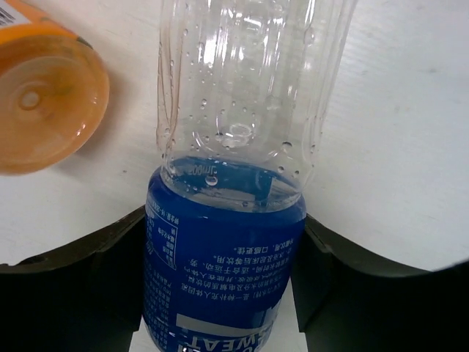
- lateral correction for the orange bottle seen at x=54, y=81 (cm): left by 6
- the blue-labelled bottle seen at x=248, y=66 approach-axis distance ahead of gripper (cm): 6
- left or right from the jaws to the blue-labelled bottle seen at x=248, y=66: right
